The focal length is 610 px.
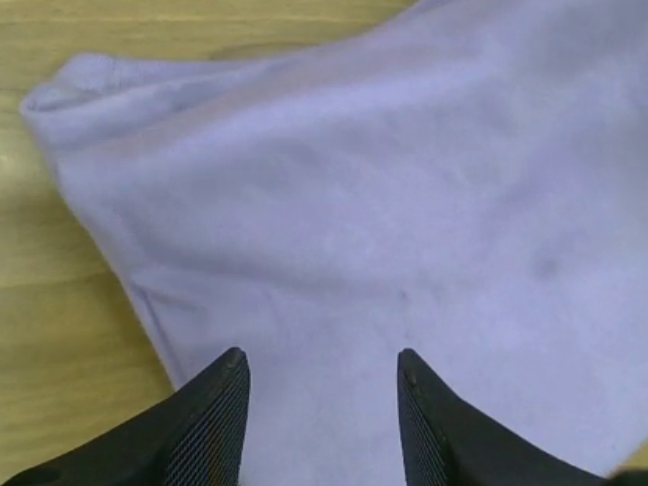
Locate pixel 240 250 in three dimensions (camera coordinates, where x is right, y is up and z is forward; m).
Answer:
(-0.026, -0.002, 0.190)

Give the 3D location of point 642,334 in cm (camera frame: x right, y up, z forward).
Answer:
(15.3, -4.4, 28.4)

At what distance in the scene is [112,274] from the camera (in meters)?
0.202

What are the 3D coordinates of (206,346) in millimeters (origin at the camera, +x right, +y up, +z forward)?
(-38, -33, 195)

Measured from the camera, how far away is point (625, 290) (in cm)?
27.9

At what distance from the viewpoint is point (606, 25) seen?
23.0 centimetres

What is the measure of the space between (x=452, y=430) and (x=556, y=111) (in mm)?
190

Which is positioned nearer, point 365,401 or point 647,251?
point 365,401

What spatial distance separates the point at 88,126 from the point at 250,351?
3.31 inches

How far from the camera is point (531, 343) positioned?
25.6cm

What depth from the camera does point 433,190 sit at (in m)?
0.226

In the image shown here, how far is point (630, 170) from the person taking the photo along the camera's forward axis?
271 mm

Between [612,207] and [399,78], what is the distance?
0.134 m

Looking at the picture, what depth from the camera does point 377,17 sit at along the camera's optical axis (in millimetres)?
234

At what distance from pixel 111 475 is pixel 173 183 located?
10.7cm

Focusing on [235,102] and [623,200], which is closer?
[235,102]

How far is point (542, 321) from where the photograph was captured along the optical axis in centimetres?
25.8

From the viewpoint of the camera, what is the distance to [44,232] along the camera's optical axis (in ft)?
0.637

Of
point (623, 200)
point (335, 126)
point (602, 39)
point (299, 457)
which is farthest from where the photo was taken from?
point (623, 200)

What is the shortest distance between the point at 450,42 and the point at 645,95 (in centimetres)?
11.7

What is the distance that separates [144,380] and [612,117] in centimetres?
21.9

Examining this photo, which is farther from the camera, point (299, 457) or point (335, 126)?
point (299, 457)

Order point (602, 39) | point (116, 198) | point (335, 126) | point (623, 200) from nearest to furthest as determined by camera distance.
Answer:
point (116, 198) < point (335, 126) < point (602, 39) < point (623, 200)
